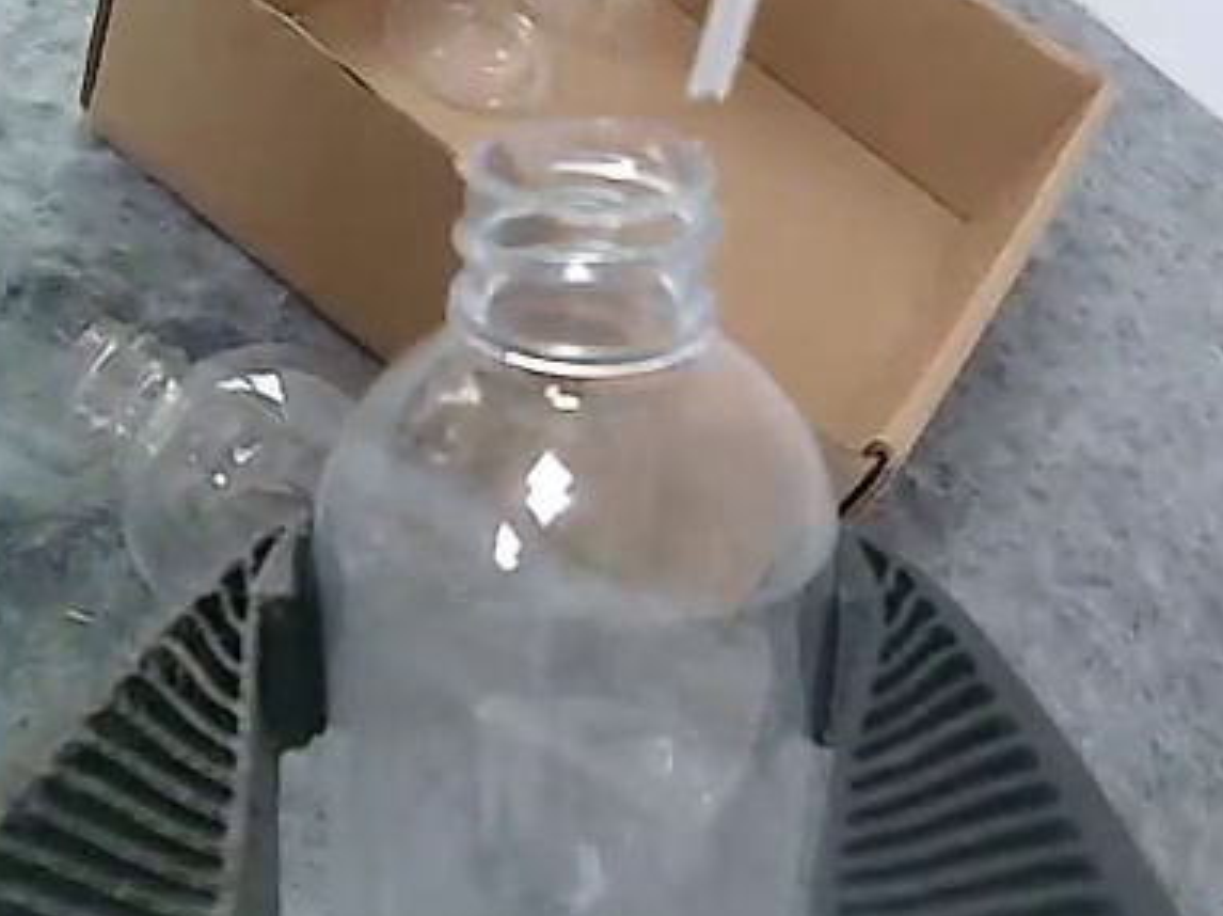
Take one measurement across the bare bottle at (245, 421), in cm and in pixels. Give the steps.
Physical size ≈ 3.4 cm
Edge pixels: (121, 469), (333, 388)
Size in pixels = √((333 - 121)² + (469 - 388)²) = 227 px
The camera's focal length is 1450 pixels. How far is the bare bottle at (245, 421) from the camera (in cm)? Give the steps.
Depth = focal length × physical size / size in pixels = 1450 × 3.4 / 227 = 21.7 cm
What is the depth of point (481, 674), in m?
0.12
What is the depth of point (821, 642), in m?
0.12
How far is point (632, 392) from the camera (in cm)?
11.9
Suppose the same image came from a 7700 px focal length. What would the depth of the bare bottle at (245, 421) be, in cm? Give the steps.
Depth = focal length × physical size / size in pixels = 7700 × 3.4 / 227 = 115.3 cm
